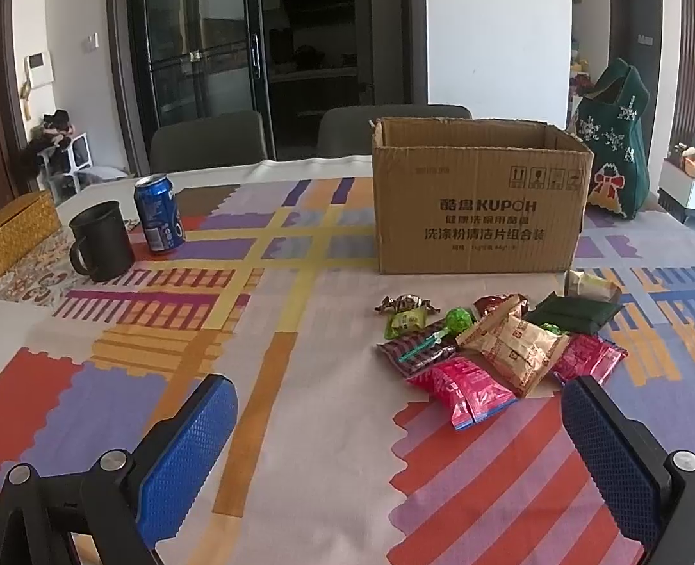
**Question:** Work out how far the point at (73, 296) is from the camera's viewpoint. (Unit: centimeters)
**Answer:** 48.8 cm.

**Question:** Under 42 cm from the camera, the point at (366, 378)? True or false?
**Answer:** True.

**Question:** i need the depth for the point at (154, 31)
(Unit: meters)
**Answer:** 1.546 m.

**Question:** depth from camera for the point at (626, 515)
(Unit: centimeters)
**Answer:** 5.7 cm.

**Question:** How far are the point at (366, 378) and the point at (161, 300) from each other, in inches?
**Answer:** 11.3 in.

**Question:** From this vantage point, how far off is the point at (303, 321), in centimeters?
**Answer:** 40.0 cm.

